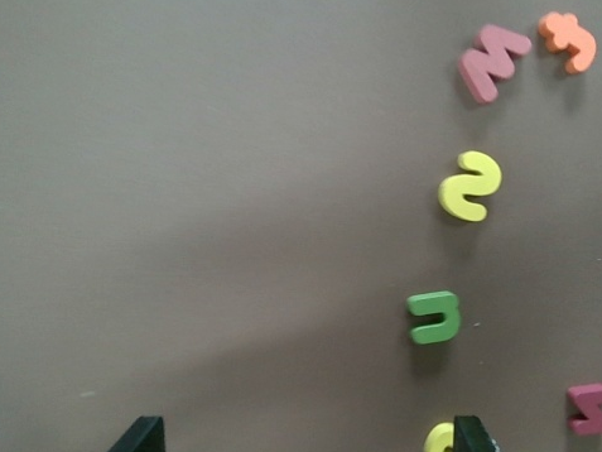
[request] Depth to point (78, 259), please. [m]
[reply] The estimated depth of point (78, 259) from the camera is 0.225 m.
[request] What is the distance between the camera and point (266, 76) (m)?
[reply] Point (266, 76) lies at roughly 0.224 m from the camera.
[request] Estimate depth: point (317, 87). [m]
[reply] The camera sees point (317, 87) at a depth of 0.226 m.
[request] Give me the depth of point (366, 423). [m]
[reply] In this image, the depth of point (366, 423) is roughly 0.241 m.
